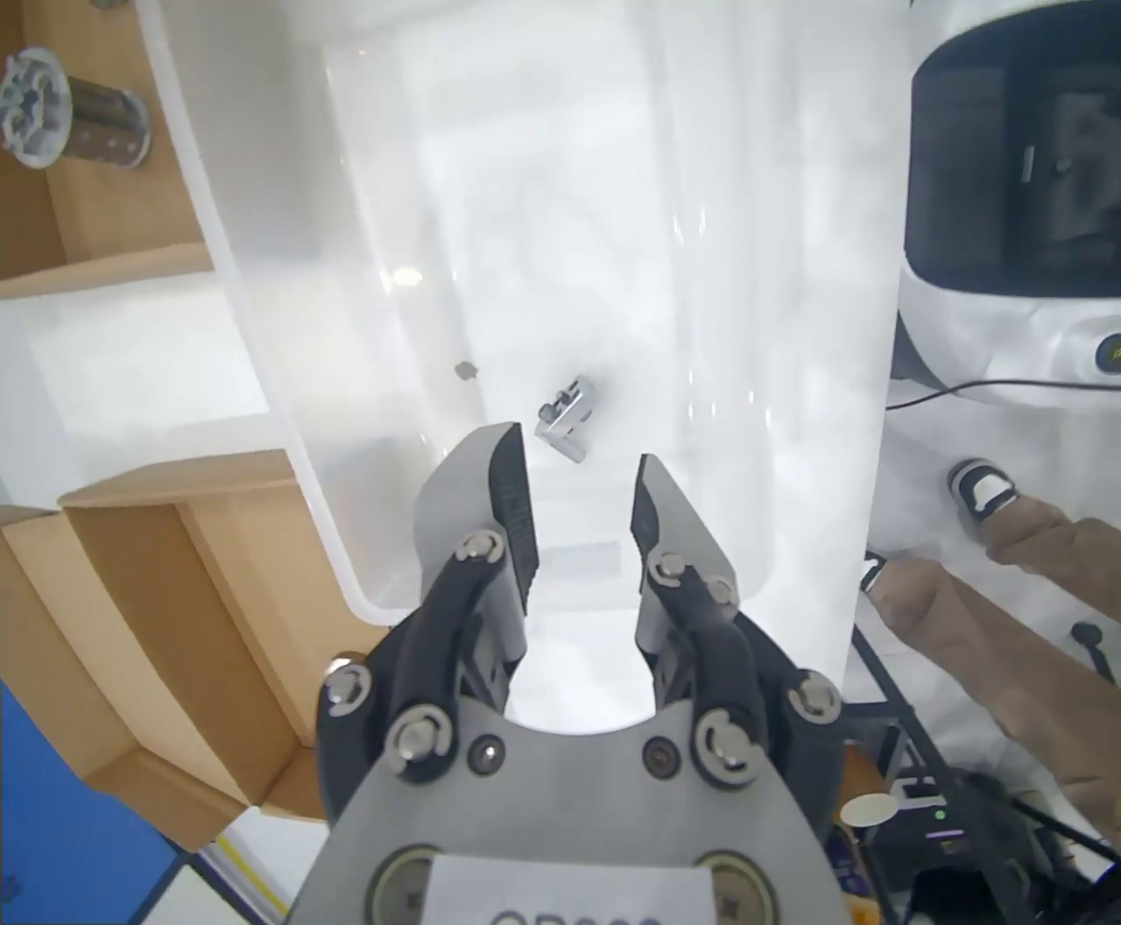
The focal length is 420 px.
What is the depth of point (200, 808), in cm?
34.2
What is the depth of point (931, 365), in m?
0.518
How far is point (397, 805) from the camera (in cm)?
5.5
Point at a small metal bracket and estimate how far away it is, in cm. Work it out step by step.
Pixel: (567, 420)
Edge pixels: (539, 413), (585, 420)
Apparent size = √((585 - 539)² + (420 - 413)²) = 47 px
True size ≈ 2.8 cm
Depth = focal length · true size / apparent size = 420 · 2.8 / 47 = 25.0 cm
